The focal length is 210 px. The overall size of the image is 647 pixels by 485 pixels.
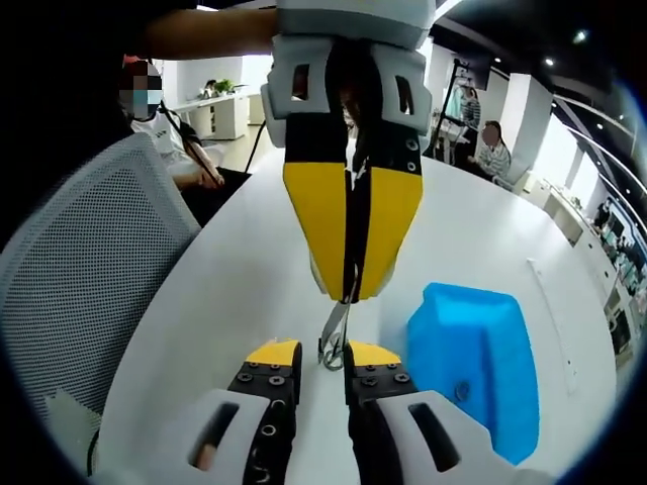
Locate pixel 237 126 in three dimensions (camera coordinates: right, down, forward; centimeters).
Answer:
(-135.5, -185.9, 272.7)

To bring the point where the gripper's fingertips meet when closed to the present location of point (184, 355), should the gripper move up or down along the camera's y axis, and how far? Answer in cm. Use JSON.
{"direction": "down", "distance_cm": 2.9}

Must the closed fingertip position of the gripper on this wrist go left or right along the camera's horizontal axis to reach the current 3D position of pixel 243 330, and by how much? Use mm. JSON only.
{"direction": "left", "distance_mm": 73}

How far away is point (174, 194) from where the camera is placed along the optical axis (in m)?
0.210

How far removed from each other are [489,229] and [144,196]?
1.876 feet

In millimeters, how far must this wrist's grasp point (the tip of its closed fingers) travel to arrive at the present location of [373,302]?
87

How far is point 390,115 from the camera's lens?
0.071 m

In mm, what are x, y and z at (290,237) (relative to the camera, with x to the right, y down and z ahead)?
(-41, -11, 255)

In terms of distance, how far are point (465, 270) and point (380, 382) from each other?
249 mm

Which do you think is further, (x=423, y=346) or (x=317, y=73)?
(x=423, y=346)

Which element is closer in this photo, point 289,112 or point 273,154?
point 289,112

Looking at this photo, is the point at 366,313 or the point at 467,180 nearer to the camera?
the point at 366,313

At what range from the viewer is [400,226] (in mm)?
69

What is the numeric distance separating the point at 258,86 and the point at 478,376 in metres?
4.425

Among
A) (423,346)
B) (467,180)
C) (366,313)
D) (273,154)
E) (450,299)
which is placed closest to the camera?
(423,346)

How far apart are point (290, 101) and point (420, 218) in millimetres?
306

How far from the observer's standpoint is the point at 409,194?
0.229ft

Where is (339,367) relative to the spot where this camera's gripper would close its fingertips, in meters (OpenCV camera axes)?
(0.007, 0.034, 0.025)

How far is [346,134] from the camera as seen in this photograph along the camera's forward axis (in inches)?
2.75

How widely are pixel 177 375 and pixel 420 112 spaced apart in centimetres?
23.4

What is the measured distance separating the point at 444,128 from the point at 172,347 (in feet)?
7.275

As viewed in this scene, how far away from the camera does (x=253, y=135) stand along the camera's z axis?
2969 millimetres

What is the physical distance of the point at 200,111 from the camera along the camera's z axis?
2423 mm

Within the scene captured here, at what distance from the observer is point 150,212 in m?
0.186

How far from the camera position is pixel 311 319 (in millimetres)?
180

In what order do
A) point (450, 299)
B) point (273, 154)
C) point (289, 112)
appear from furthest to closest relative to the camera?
1. point (273, 154)
2. point (450, 299)
3. point (289, 112)

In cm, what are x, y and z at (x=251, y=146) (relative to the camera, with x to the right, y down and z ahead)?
(-100.9, -138.7, 257.8)
